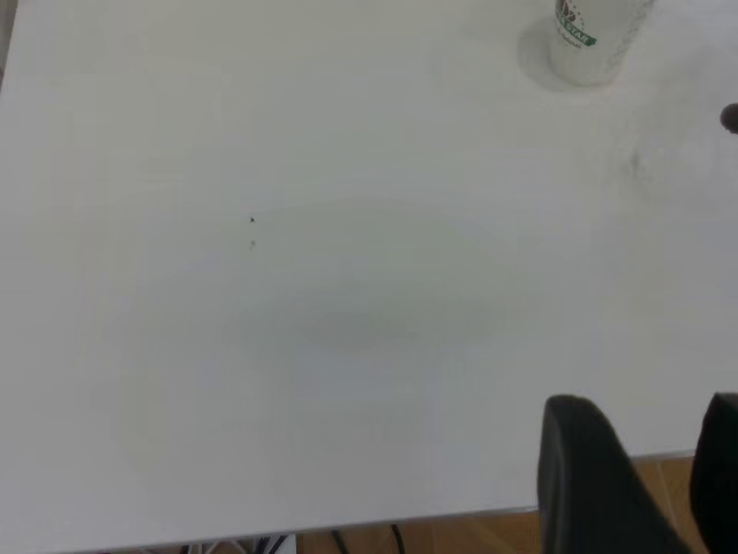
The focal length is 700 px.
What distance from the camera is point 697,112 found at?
0.583 metres

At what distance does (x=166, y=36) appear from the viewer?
63.9 cm

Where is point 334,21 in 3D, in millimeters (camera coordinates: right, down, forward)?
(-38, -238, 641)

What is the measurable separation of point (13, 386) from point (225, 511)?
0.588ft

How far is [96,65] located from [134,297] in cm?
23.6

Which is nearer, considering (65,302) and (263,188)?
(65,302)

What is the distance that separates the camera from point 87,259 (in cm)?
54.3

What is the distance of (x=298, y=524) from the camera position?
45.3 cm

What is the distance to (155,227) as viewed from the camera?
55.3 cm

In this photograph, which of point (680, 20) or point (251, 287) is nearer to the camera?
point (251, 287)

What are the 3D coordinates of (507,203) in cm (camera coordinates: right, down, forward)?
(10.2, -6.4, 55.2)

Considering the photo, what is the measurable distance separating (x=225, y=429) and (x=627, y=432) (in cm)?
27.0

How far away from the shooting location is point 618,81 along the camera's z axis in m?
0.600

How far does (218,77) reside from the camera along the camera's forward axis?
61.7 cm

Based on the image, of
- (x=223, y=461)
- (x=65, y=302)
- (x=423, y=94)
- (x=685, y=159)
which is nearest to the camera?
(x=223, y=461)

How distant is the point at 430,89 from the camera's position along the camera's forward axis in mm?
604

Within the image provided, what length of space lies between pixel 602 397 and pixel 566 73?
0.277 metres

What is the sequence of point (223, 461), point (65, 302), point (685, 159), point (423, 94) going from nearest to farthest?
point (223, 461)
point (65, 302)
point (685, 159)
point (423, 94)

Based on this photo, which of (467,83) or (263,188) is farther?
(467,83)

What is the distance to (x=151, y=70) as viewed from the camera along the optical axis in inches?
24.51

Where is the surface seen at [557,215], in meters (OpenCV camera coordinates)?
(0.139, -0.054, 0.546)

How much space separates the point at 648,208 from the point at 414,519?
29.3cm

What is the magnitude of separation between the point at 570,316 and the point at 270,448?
0.755ft
